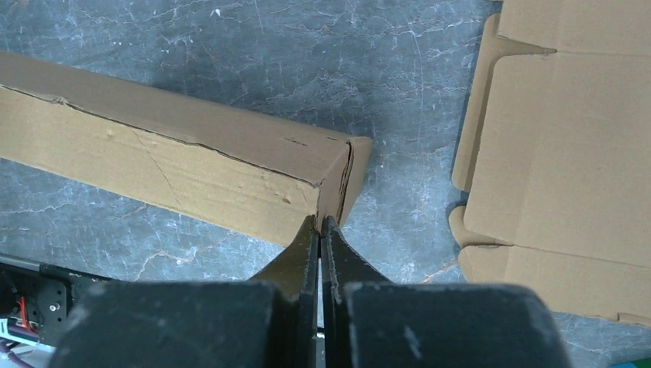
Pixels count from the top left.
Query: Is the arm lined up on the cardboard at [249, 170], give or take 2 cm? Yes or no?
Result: No
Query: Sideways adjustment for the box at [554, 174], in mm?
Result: Right by 214 mm
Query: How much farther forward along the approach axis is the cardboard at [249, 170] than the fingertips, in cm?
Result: About 2.1 cm
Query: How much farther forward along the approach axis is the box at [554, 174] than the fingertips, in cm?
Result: About 11.8 cm
